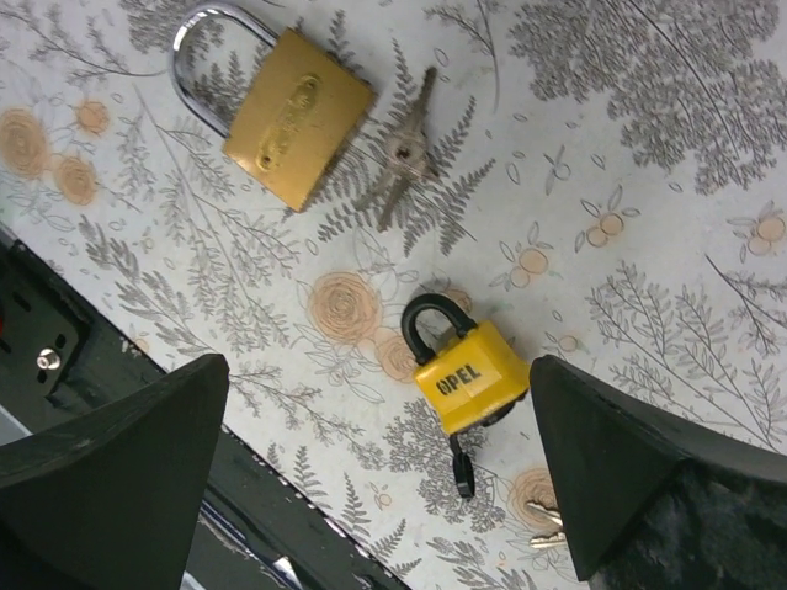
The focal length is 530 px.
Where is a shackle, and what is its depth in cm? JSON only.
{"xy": [436, 302], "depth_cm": 25.0}
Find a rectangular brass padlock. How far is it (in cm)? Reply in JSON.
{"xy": [306, 105], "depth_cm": 23.8}
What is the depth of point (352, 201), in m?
0.262
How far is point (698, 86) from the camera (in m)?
0.208
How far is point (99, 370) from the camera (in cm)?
34.2
